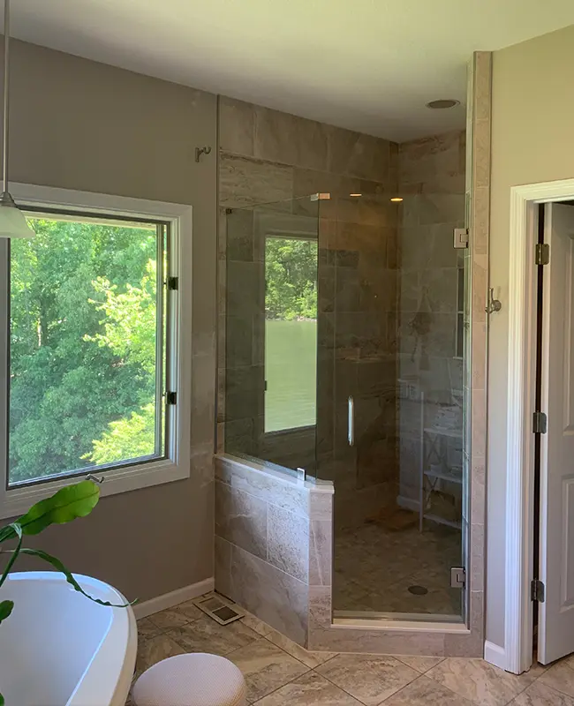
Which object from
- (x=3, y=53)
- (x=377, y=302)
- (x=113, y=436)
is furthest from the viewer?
(x=377, y=302)

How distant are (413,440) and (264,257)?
1.74 metres

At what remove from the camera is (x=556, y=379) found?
2.77 metres

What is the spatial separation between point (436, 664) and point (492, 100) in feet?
8.40

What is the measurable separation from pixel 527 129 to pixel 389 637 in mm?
2377

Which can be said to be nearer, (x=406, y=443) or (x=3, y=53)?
(x=3, y=53)

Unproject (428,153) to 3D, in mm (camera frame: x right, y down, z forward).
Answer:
(989, -1390, 4293)

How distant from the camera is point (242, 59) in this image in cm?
288

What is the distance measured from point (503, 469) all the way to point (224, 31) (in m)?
2.24

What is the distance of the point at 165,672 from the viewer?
6.68ft

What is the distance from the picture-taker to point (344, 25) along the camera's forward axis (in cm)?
250

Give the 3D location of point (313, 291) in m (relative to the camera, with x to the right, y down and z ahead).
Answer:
(0.16, -0.37, 3.67)

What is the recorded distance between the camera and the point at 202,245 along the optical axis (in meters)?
3.42

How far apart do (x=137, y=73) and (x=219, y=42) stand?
607mm

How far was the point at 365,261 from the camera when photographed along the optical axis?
13.5 ft

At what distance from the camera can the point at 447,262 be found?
13.3ft

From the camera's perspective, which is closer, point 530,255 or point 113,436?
point 530,255

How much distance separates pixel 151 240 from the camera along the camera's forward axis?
329 centimetres

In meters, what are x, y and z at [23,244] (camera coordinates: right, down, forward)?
(-1.20, -0.49, 2.81)

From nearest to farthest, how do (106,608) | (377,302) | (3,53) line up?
(106,608), (3,53), (377,302)

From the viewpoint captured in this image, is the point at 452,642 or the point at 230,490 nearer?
the point at 452,642

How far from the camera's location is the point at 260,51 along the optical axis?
2783 mm

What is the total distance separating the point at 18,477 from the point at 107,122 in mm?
1750
